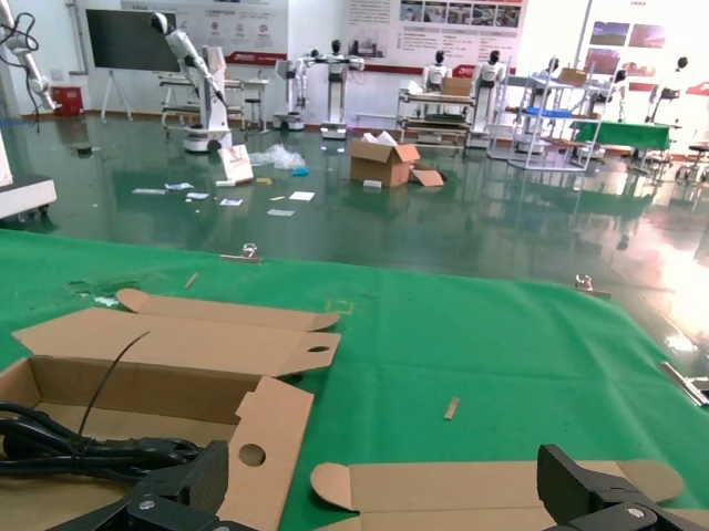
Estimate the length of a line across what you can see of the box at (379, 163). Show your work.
Actual size ~ 56.3 cm
Edge pixels: (351, 161), (409, 166)
Size in pixels = sqrt((409 - 351)**2 + (166 - 161)**2) = 58 px
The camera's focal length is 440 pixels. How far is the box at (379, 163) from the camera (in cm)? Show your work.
Distance from the camera = focal length * actual size / size in pixels = 440 * 56.3 / 58 = 427.1 cm
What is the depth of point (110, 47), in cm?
545.7
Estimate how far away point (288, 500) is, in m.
0.344
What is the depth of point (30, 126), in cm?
520.8
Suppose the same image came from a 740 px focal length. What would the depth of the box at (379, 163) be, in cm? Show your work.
Distance from the camera = focal length * actual size / size in pixels = 740 * 56.3 / 58 = 718.3 cm
